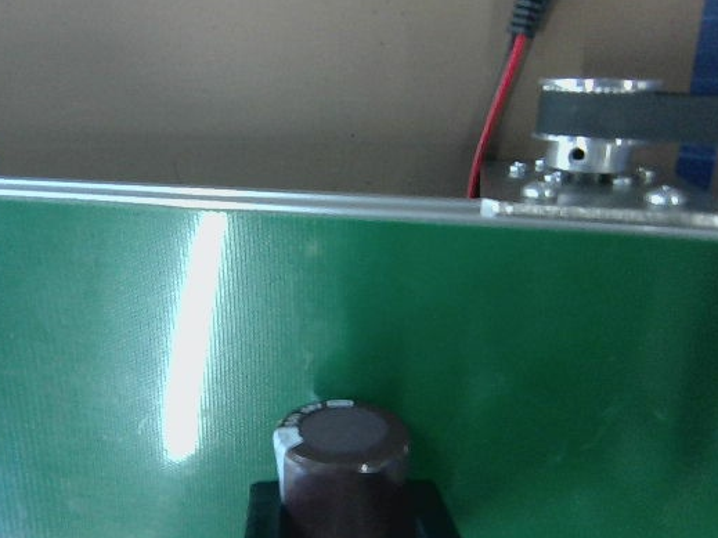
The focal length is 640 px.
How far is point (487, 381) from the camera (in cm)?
14.2
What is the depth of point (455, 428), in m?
0.148
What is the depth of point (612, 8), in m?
0.175
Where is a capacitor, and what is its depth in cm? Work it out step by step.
Pixel: (342, 450)
Edges: (284, 508), (404, 508)
Size in the image = 404 − 284 = 120 px
Real size ≈ 2.6 cm
Distance from the camera = focal length × real size / size in the image = 640 × 2.6 / 120 = 13.9 cm
